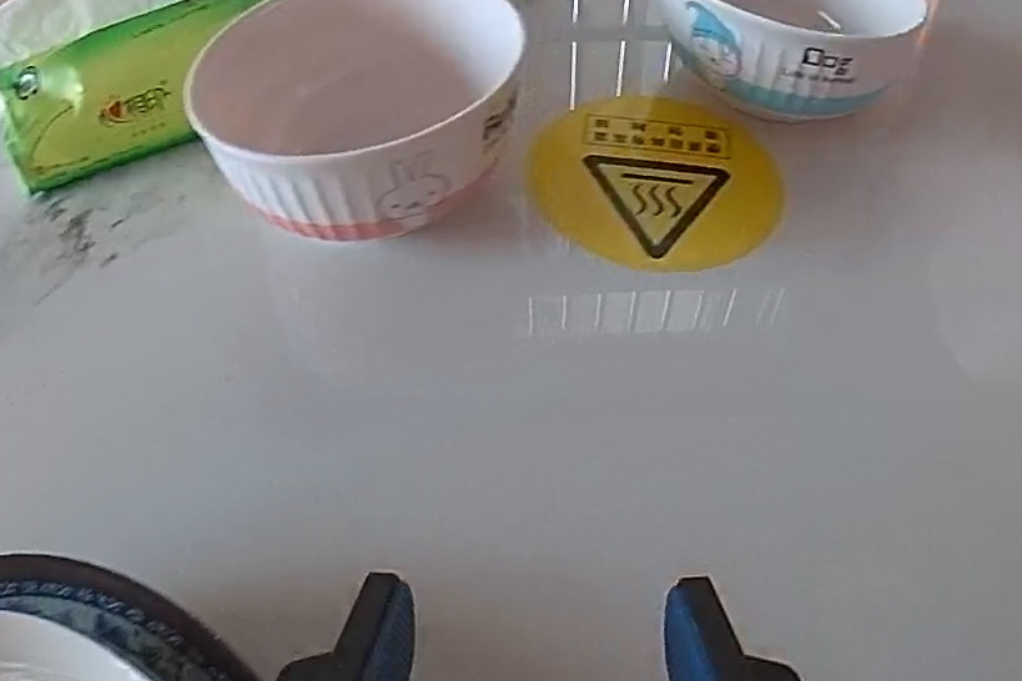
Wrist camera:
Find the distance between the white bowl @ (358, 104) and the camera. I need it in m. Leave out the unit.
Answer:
0.28
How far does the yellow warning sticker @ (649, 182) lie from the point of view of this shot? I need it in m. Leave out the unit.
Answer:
0.28
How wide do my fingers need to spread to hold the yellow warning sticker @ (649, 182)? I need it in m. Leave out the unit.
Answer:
0.10
